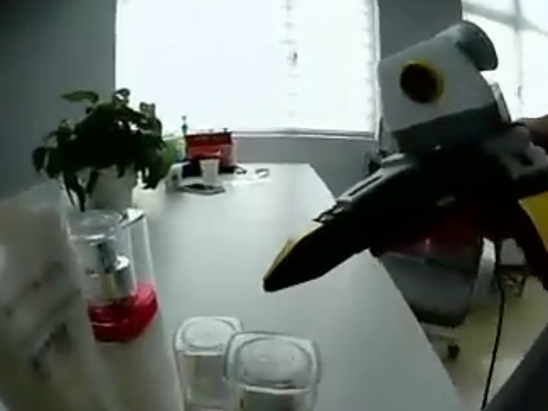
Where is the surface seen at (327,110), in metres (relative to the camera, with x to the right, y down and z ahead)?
(0.372, -0.667, 2.391)

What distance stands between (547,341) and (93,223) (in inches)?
11.60

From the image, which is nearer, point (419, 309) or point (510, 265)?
point (419, 309)

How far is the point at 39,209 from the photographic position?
0.310 ft

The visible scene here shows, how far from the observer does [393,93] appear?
0.670 ft

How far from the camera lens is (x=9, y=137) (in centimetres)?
223.5

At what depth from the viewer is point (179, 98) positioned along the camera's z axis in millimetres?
2352

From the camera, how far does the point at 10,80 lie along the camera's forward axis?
84.47 inches

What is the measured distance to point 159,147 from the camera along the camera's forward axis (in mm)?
880

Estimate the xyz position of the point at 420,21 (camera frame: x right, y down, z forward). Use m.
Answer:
(1.042, -1.368, 2.157)

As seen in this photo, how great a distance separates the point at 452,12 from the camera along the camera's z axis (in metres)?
2.129

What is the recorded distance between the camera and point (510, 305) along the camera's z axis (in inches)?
77.02

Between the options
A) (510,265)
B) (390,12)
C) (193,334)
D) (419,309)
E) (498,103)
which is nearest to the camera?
(193,334)

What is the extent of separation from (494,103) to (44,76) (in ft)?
9.442

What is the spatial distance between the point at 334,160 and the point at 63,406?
7.831 ft

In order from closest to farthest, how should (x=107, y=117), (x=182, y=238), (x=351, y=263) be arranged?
(x=351, y=263), (x=182, y=238), (x=107, y=117)

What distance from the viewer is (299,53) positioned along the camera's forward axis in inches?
90.63

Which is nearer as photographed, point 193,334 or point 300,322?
point 193,334

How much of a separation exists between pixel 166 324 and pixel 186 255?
0.210 meters

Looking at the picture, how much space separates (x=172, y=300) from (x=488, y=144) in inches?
14.54

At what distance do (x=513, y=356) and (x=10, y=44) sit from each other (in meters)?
4.021

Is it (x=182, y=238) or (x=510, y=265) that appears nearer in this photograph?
(x=182, y=238)

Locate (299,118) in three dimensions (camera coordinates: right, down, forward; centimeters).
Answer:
(17.6, -60.3, 240.7)
